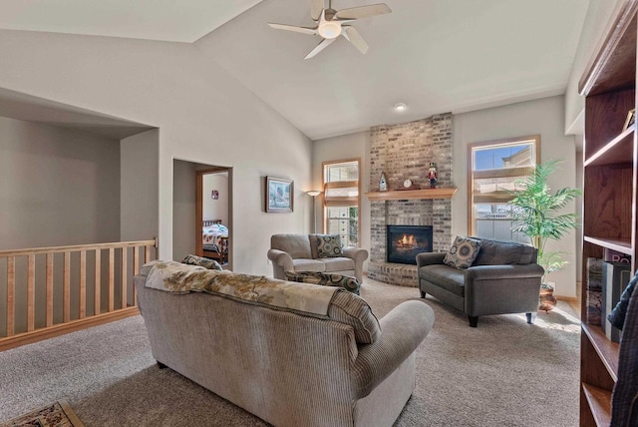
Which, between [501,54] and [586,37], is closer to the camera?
[586,37]

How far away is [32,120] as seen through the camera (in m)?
3.61

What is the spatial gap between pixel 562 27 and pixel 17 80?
212 inches

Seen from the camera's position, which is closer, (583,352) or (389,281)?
(583,352)

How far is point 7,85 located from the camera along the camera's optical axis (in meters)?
2.63

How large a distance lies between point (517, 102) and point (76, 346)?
6162 mm

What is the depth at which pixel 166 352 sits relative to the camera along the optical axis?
2.13m

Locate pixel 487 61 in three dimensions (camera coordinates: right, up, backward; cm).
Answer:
(213, 192, -373)

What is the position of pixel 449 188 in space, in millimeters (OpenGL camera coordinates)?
(2139, 418, -4863)

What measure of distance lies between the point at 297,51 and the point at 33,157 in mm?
3657

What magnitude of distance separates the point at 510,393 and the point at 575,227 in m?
2.96

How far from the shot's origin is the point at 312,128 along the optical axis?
6145 mm

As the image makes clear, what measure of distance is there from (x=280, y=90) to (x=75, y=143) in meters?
3.09

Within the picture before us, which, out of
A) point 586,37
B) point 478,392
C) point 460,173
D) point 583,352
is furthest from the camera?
point 460,173

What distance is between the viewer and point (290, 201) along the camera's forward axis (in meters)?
5.98

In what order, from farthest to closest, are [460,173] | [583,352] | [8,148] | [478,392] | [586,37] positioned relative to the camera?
1. [460,173]
2. [8,148]
3. [586,37]
4. [478,392]
5. [583,352]

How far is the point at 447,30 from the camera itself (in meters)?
3.37

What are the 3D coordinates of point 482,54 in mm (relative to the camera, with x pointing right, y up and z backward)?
(2014, 1953, -3633)

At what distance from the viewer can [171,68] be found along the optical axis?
12.8 ft

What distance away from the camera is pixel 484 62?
12.3 ft

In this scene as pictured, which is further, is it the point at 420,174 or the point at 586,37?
the point at 420,174

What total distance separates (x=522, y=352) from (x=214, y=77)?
5052mm

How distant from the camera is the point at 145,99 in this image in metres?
3.62
